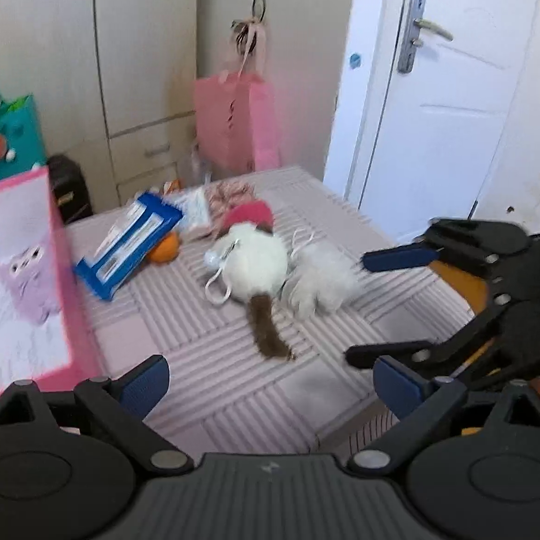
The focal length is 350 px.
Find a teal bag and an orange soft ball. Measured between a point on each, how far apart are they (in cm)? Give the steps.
Teal bag: pixel (4, 123), depth ≈ 58.4 cm
Orange soft ball: pixel (166, 250), depth ≈ 37.9 cm
Difference across the image ≈ 61.8 cm
Depth difference = 58.4 − 37.9 = 20.5 cm
Straight-line distance = √(difference across the image² + depth difference²) = √(61.8² + 20.5²) = 65.1 cm
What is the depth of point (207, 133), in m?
0.99
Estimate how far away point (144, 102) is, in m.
1.01
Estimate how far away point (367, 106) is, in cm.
70.2
